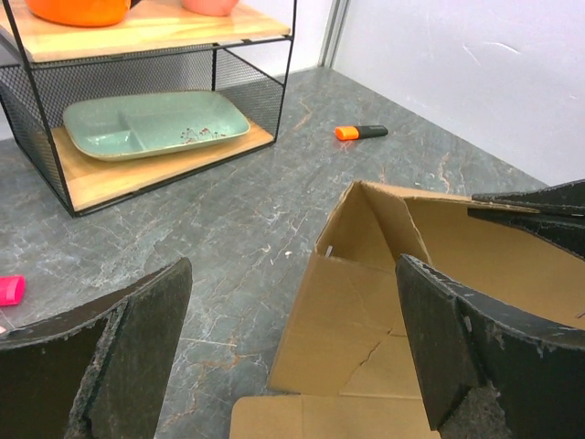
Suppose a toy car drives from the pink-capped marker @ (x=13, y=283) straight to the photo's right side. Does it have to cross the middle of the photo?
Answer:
yes
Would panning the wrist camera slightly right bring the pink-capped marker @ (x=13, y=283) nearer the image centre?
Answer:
no
